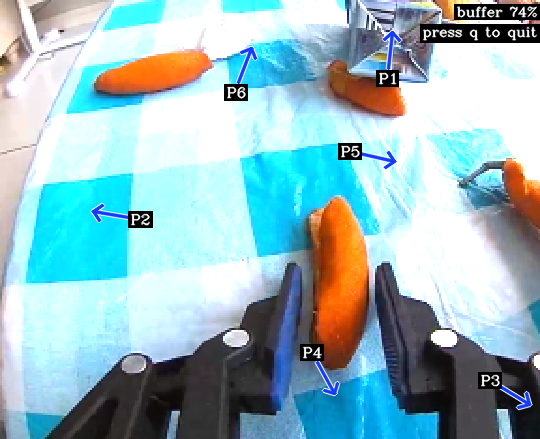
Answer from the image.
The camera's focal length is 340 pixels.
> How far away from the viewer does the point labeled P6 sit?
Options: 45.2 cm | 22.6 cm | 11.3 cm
22.6 cm
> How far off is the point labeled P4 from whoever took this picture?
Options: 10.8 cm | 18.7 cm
10.8 cm
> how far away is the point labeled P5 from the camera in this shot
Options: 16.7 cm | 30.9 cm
16.7 cm
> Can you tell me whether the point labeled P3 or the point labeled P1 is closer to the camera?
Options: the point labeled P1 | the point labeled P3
the point labeled P3
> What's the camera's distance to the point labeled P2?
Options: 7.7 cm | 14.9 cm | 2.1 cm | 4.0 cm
14.9 cm
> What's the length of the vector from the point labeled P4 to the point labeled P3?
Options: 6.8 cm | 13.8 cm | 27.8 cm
6.8 cm
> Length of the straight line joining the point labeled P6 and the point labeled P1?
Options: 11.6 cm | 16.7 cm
11.6 cm
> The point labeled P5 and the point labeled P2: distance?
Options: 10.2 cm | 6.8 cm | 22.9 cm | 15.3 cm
15.3 cm
